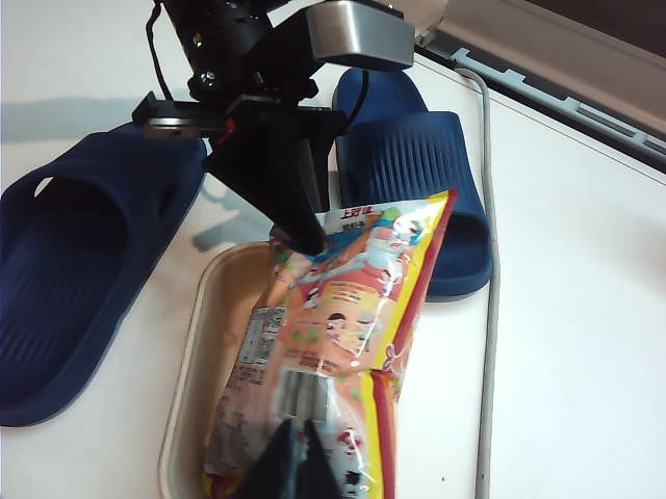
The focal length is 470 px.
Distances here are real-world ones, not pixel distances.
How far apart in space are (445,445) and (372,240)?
0.539 feet

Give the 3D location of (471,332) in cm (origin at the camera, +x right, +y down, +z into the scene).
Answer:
(10.4, 6.6, 37.1)

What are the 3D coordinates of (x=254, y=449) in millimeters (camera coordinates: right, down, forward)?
(-41, 99, 232)

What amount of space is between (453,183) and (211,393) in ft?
0.786

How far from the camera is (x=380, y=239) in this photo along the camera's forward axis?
0.247m

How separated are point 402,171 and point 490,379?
0.172m

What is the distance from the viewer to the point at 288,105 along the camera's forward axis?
0.268 meters

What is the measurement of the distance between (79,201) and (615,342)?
44.6 cm

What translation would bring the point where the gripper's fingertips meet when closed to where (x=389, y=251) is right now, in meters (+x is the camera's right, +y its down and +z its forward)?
(0.035, -0.036, 0.147)

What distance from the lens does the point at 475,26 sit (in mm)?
607

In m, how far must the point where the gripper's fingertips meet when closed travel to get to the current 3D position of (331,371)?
0.121

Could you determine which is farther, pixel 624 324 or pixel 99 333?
pixel 624 324

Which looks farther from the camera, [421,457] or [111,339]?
[111,339]

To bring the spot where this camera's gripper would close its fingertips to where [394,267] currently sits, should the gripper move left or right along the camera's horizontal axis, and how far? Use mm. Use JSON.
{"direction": "right", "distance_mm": 37}

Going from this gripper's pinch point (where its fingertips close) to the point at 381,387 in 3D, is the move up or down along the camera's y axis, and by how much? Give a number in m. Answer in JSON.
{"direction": "down", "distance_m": 0.026}

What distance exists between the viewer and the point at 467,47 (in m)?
0.598

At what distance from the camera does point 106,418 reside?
31.8 centimetres

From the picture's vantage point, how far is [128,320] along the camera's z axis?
1.179 feet

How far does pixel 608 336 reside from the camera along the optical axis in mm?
374

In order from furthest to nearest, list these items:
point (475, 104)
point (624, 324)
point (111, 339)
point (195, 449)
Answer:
point (475, 104), point (624, 324), point (111, 339), point (195, 449)

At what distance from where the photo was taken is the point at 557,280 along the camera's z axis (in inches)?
15.81

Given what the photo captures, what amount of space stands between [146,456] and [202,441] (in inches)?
1.65

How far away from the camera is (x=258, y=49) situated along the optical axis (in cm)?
25.3

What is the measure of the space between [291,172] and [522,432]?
0.778 feet

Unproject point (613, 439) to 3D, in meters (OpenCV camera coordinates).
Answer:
(0.190, 0.133, 0.328)

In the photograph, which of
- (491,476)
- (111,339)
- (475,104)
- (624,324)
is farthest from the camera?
(475,104)

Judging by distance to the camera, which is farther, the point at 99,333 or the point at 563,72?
the point at 563,72
